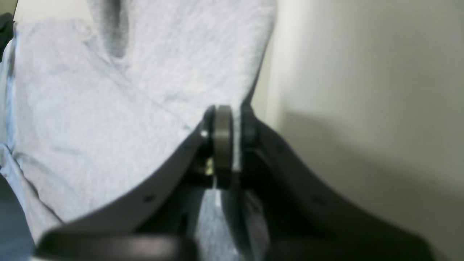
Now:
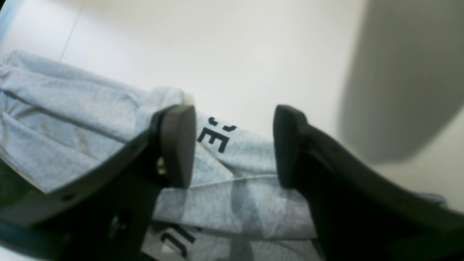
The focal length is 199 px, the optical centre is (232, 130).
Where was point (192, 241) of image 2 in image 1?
out of view
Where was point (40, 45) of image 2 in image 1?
out of view
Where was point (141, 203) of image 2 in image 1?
on the gripper
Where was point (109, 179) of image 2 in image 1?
on the gripper
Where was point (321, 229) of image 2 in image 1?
on the gripper
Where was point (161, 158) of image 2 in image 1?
on the gripper
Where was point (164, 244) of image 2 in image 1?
out of view
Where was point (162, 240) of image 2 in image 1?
out of view
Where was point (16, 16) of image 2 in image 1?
out of view
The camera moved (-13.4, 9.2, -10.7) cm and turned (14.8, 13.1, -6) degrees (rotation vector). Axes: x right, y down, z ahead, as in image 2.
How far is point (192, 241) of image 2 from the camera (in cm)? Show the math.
Match in image 1: out of view, so can't triangulate
Depth by eye: about 20.9 cm
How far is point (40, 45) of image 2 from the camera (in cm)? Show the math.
Match in image 1: out of view, so can't triangulate
Depth by eye: about 35.0 cm
